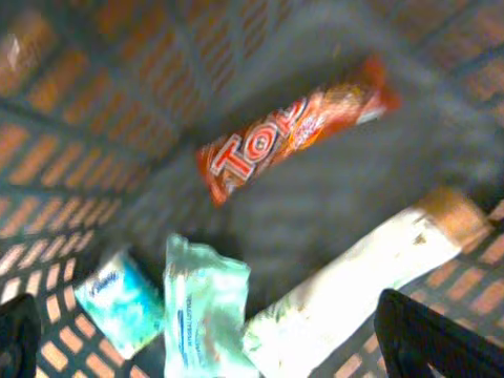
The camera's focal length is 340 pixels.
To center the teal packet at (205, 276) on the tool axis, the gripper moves 0.4 cm left and 10.8 cm down.
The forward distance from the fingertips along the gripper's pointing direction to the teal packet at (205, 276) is 14.2 cm.
